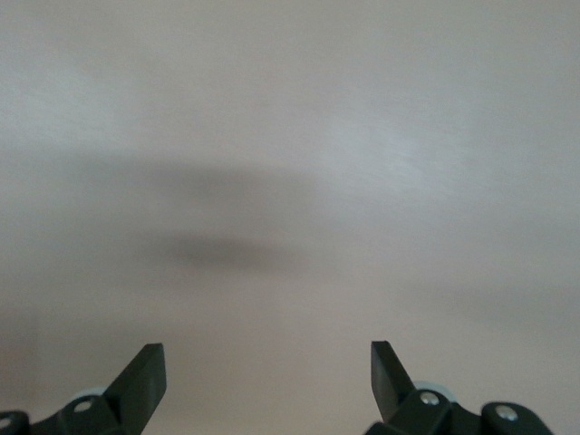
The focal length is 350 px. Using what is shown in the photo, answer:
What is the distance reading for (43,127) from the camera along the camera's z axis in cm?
37.1

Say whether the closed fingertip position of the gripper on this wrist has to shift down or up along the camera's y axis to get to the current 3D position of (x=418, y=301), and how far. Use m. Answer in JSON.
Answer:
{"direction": "down", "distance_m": 0.032}

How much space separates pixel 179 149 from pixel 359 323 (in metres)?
0.275

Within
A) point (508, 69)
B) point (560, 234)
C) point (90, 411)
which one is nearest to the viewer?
point (90, 411)

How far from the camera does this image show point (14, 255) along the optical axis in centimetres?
39.4

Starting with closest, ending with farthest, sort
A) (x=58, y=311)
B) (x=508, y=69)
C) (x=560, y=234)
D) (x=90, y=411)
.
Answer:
1. (x=90, y=411)
2. (x=508, y=69)
3. (x=560, y=234)
4. (x=58, y=311)

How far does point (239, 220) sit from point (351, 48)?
0.211 m

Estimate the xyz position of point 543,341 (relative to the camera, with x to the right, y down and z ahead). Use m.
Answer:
(0.285, 0.139, 0.395)

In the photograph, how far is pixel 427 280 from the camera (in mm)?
387

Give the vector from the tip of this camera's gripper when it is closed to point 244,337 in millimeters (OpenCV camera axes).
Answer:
(-44, 77, 239)

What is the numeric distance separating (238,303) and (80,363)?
208mm

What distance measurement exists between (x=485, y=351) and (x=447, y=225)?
0.512 feet

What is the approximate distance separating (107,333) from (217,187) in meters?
0.218

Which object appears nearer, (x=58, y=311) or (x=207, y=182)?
(x=207, y=182)

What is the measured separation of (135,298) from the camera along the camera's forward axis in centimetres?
39.9

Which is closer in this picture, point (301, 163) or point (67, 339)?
point (301, 163)

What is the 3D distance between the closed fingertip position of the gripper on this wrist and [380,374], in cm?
5.3

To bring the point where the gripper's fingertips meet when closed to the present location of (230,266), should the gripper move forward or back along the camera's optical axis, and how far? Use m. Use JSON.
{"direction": "forward", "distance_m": 0.226}

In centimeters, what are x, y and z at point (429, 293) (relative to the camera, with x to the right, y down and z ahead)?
(15.2, 8.3, 38.9)

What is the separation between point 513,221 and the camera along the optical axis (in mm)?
375

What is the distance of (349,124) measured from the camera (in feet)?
1.192

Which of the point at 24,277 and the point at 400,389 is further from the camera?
the point at 24,277

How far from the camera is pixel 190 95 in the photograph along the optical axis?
362 mm

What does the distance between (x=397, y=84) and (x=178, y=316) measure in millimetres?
347

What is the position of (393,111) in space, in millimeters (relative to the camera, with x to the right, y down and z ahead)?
(104, -111, 360)

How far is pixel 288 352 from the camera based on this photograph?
404 mm

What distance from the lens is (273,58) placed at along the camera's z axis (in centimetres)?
35.5
